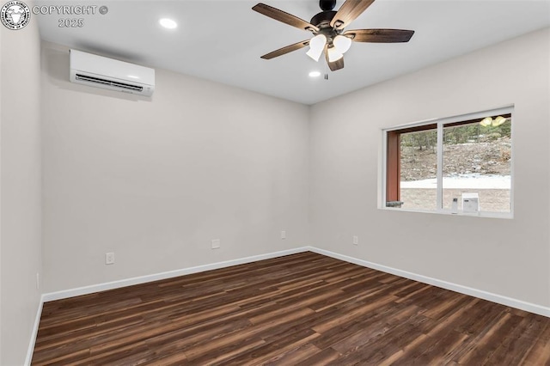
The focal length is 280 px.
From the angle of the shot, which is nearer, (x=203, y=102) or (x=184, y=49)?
(x=184, y=49)

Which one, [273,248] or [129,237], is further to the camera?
[273,248]

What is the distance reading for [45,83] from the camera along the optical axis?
2.90 meters

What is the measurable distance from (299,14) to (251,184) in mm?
2554

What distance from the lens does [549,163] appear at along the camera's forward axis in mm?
2615

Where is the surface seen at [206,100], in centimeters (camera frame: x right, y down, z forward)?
(-96, -117, 397)

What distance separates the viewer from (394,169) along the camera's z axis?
13.5 ft

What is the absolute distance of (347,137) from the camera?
4.53m

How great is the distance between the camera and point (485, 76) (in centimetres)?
303

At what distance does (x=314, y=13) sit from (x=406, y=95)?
1.93m

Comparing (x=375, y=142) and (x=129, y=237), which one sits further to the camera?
(x=375, y=142)

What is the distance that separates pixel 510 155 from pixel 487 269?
122 cm

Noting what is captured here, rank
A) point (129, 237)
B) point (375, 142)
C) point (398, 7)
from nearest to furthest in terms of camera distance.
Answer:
point (398, 7) → point (129, 237) → point (375, 142)

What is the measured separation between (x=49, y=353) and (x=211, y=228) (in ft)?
7.25

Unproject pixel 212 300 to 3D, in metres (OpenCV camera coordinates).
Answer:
(-0.65, 1.23, 2.97)

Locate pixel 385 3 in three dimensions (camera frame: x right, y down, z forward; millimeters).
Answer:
(897, -1455, 2295)

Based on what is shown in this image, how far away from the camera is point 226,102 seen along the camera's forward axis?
4168mm

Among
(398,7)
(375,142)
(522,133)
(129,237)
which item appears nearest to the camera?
(398,7)

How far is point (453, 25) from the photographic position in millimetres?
2598

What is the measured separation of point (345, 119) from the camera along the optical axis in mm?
4551

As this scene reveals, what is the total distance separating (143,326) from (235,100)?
123 inches

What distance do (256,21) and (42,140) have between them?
243 centimetres

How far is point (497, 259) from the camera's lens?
2.94 meters
